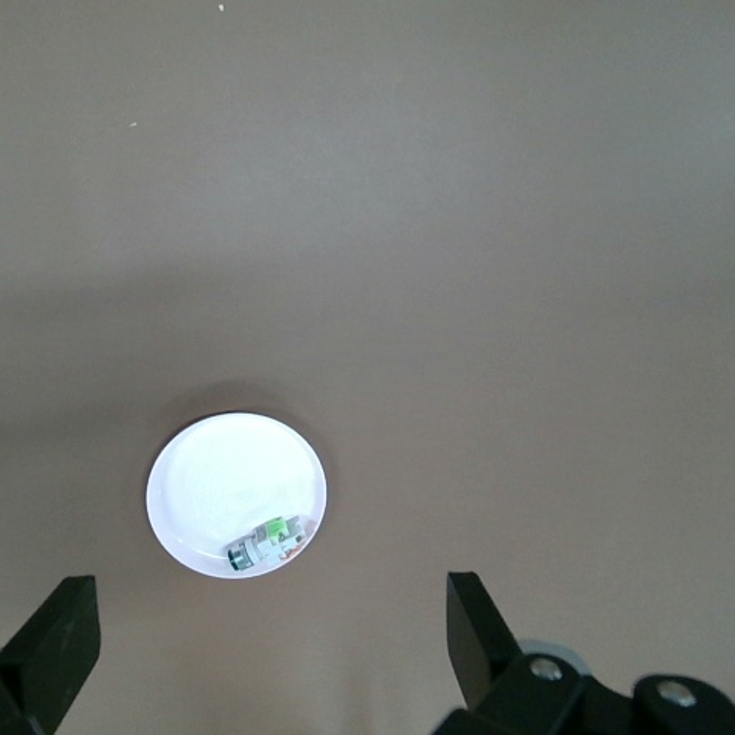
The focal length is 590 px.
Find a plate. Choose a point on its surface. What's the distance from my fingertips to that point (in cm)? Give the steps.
Where the fingertips would meet: at (272, 585), depth ≈ 16.4 cm
Plate: at (235, 473), depth ≈ 61.6 cm
Ahead = object depth - fingertip depth = 61.6 - 16.4 = 45.2 cm
Right of the fingertips ≈ -6.8 cm
Down from the fingertips ≈ 4.8 cm
Straight-line distance = √(ahead² + right² + down²) = √(45.2² + (-6.8)² + 4.8²) = 46.0 cm
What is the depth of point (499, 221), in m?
0.60
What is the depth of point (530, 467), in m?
0.67
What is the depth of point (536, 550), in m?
0.69
